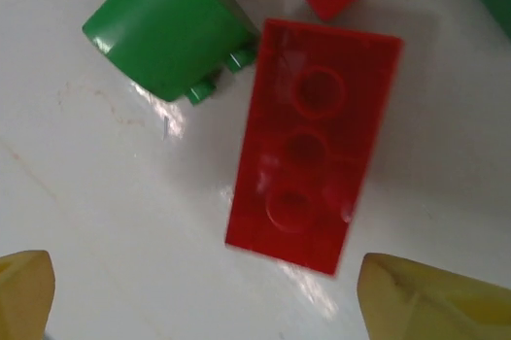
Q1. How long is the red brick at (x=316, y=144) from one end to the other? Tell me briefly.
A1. Looks like 6 centimeters.

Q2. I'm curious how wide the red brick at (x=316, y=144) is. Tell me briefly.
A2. The red brick at (x=316, y=144): about 3 centimeters.

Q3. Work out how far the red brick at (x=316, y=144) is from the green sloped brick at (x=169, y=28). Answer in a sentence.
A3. My estimate is 5 centimeters.

